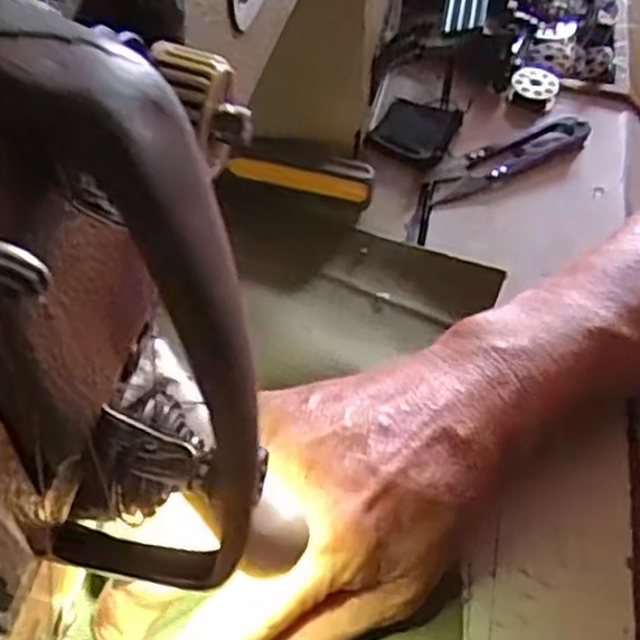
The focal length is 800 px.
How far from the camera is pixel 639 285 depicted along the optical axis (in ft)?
0.949

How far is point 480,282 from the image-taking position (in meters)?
0.346

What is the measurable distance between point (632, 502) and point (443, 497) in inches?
3.71

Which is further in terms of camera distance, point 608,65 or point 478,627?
point 608,65

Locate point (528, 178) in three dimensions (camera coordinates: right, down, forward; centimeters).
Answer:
(10.3, -7.0, 39.5)

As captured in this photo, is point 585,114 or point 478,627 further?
point 585,114

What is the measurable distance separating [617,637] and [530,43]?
32.8cm

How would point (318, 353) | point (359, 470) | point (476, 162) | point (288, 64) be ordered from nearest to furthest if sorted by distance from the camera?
point (359, 470) → point (318, 353) → point (288, 64) → point (476, 162)

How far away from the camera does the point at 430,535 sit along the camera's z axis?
9.23 inches

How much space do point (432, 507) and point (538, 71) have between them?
28.7cm

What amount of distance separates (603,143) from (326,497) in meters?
0.273

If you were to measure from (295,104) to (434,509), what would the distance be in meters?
0.216

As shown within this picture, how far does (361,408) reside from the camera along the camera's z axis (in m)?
0.250

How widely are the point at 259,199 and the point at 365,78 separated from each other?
0.076 m

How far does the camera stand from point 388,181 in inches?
15.41

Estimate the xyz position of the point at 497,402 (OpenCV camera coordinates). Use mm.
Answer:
(58, 27, 259)

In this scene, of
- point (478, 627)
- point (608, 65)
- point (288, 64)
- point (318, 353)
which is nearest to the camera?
point (478, 627)

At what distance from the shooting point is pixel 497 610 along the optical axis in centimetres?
26.6

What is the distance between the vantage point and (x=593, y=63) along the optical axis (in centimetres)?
44.8

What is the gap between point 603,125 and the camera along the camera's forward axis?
16.52 inches

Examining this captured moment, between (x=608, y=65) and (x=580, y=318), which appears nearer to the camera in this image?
(x=580, y=318)

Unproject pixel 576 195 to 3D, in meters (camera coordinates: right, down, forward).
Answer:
(0.126, -0.061, 0.393)

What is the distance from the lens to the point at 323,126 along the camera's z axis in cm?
39.0
